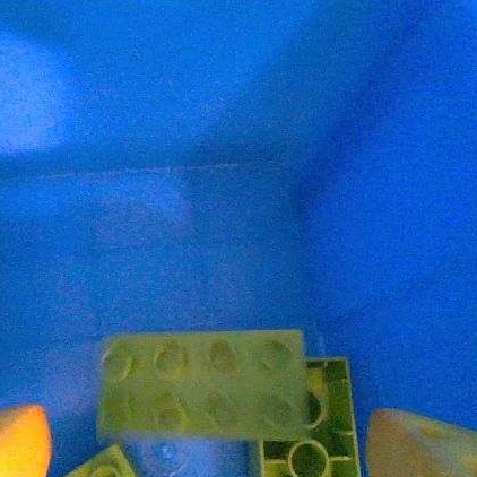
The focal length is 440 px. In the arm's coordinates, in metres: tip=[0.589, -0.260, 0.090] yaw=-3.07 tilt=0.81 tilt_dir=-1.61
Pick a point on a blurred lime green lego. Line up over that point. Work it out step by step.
Blurred lime green lego: pixel (202, 386)
Spot straight below the gripper: (190, 429)
Offset right in the image ≈ 0.004 m
Offset up in the image ≈ 0.013 m
Image right, in the arm's axes = (cos(yaw), sin(yaw)) = (cos(-3.07), sin(-3.07)) = (-0.997, -0.072)
Image up, in the arm's axes = (-sin(yaw), cos(yaw)) = (0.072, -0.997)
Move = offset right × image right + offset up × image up = 0.004 × (-0.997, -0.072) + 0.013 × (0.072, -0.997) = (-0.003, -0.013) m
New position = tip + move = (0.589, -0.260) + (-0.003, -0.013) = (0.586, -0.273) m
Distance to move = √((-0.003)² + (-0.013)²) = 0.013 m
Already lined up (within 0.02 m)? 0.013 < 0.02, so yes
